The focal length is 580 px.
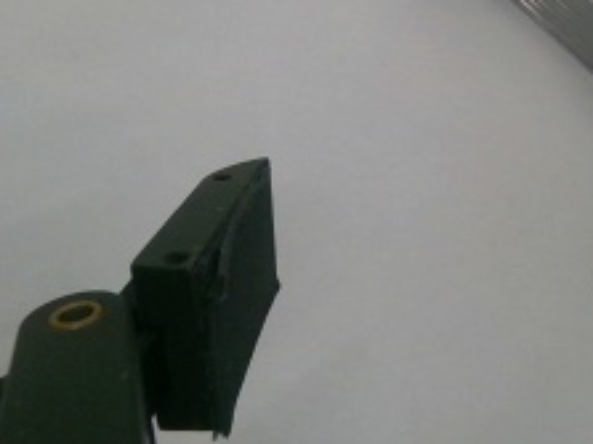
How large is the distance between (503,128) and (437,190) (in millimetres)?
72

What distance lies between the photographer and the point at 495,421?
0.199 metres

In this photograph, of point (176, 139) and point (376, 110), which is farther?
point (376, 110)

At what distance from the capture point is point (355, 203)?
23.4 centimetres

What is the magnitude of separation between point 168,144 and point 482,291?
0.135m

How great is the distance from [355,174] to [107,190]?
0.096 meters

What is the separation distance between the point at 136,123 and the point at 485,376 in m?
0.159

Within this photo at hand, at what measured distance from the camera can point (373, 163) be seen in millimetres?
250

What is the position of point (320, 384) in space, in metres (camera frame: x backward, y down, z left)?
(-0.188, 0.052, -0.008)

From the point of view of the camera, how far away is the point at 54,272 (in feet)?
0.600

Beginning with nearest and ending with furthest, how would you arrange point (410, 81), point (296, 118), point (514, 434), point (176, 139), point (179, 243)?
1. point (179, 243)
2. point (514, 434)
3. point (176, 139)
4. point (296, 118)
5. point (410, 81)

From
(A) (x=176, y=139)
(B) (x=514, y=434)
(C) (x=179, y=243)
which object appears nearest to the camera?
(C) (x=179, y=243)

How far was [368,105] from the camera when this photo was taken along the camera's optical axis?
0.886 feet

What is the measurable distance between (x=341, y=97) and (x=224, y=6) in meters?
0.070

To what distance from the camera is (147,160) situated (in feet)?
0.704

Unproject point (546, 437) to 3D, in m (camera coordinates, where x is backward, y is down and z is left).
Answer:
(-0.202, 0.078, -0.091)

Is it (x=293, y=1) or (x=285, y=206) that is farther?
(x=293, y=1)

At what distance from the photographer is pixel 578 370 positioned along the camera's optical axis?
0.222 metres

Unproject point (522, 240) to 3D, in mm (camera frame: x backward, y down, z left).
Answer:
(-253, 9, -103)

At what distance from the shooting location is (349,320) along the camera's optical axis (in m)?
0.204

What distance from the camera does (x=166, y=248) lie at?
78 mm

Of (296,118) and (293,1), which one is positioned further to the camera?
(293,1)

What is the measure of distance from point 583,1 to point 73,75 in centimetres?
37.5
